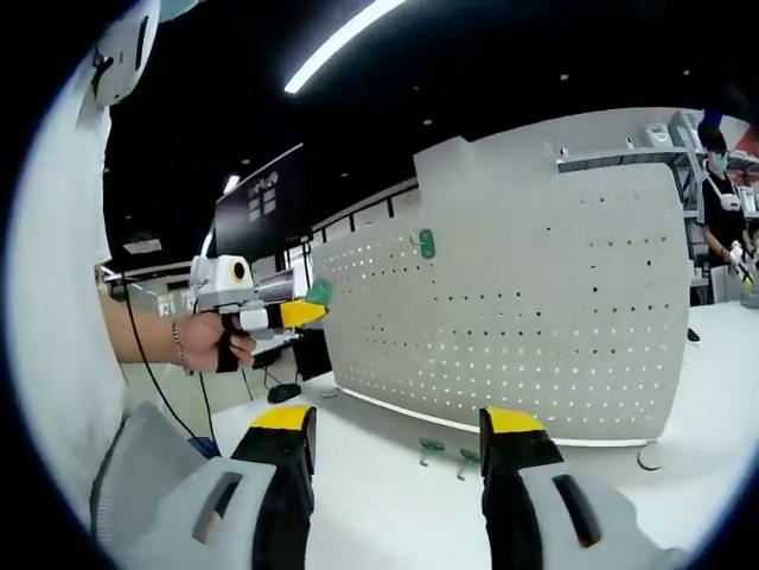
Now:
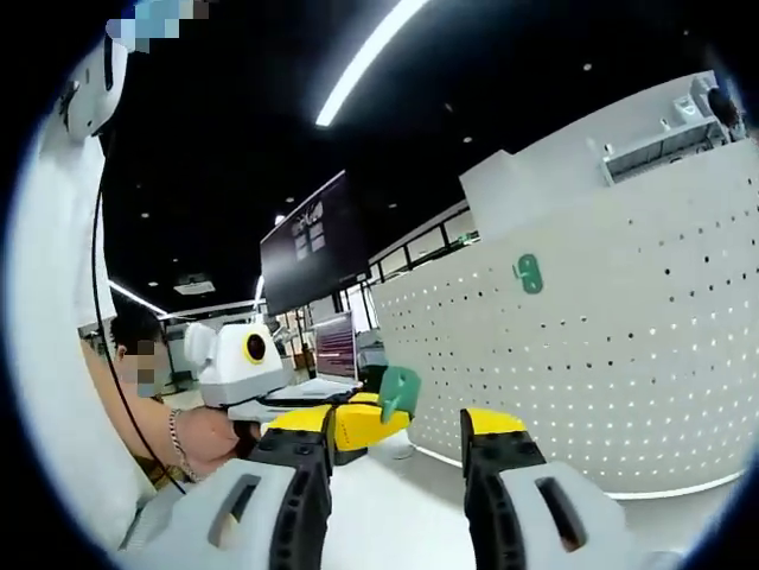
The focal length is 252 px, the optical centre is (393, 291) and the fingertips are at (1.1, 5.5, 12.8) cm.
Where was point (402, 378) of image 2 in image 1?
[322, 286]
